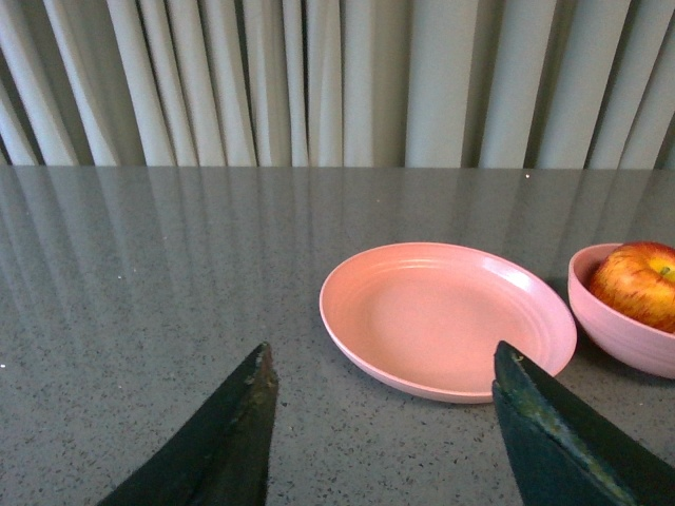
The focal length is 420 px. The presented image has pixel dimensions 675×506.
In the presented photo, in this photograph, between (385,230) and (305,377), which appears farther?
(385,230)

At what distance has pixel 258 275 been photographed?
414 mm

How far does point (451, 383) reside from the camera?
287mm

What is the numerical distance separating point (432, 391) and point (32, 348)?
0.302m

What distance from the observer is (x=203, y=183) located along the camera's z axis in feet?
2.136

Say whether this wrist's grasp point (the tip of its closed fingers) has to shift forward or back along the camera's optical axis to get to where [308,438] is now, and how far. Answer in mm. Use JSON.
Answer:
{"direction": "forward", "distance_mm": 151}

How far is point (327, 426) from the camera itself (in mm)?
260

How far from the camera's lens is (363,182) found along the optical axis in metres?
0.656

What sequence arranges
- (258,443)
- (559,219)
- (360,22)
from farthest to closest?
(360,22) → (559,219) → (258,443)

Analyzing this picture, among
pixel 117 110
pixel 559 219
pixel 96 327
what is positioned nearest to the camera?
pixel 96 327

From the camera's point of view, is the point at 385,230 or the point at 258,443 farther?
the point at 385,230

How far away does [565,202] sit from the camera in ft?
1.942

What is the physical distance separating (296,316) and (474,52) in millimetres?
521

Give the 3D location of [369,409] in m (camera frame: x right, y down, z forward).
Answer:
(0.021, 0.097, 0.272)

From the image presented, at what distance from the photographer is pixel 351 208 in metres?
0.571

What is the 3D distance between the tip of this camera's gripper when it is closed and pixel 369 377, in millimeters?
204

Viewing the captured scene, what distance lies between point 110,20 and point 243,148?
260mm

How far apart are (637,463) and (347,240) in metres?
0.425

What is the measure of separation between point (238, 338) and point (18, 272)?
26.4 centimetres

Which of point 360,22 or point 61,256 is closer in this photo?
point 61,256

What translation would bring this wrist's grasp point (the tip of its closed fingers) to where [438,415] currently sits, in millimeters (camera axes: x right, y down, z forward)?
(55, 78, 165)

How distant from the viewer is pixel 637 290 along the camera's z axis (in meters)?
0.300

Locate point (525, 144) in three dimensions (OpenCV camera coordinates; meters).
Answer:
(0.315, -0.192, 0.701)

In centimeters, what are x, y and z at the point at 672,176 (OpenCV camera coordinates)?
(55.2, -13.7, 68.7)

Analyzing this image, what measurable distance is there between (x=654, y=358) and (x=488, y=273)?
0.149 m

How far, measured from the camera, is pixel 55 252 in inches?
17.92

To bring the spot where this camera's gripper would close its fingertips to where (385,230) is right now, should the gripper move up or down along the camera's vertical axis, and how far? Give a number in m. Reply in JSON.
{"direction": "up", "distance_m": 0.056}
